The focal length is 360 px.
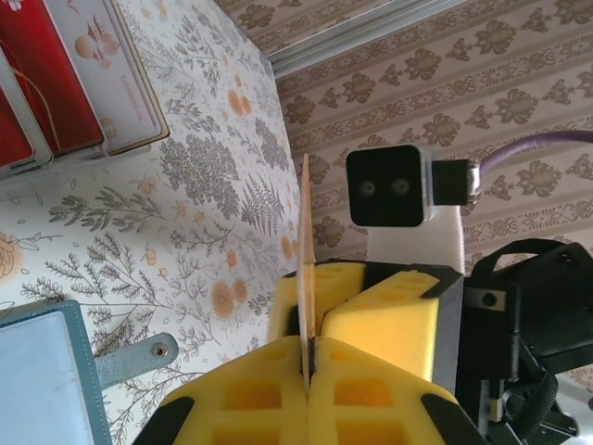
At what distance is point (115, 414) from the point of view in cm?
23.8

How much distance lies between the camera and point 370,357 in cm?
7.8

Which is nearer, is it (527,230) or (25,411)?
(25,411)

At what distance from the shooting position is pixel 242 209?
18.95 inches

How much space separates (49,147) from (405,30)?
0.743 metres

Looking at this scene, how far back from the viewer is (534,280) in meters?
0.206

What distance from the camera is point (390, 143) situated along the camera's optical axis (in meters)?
0.734

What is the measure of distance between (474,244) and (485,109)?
0.255 meters

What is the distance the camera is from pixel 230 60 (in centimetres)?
56.3

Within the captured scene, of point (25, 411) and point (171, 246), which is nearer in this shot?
point (25, 411)

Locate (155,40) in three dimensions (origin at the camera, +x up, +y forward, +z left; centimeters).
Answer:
(19.8, 38.7, 15.6)

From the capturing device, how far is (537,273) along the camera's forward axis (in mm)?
207

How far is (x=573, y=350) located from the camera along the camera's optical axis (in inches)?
8.15

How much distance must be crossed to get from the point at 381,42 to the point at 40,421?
807 mm

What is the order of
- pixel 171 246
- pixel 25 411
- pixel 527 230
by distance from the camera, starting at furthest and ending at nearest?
pixel 527 230, pixel 171 246, pixel 25 411

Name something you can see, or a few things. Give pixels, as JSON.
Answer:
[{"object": "card", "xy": [305, 241]}]

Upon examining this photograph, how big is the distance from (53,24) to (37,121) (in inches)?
2.38

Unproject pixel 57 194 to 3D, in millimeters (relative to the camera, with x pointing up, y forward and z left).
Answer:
(19, 239, 161)
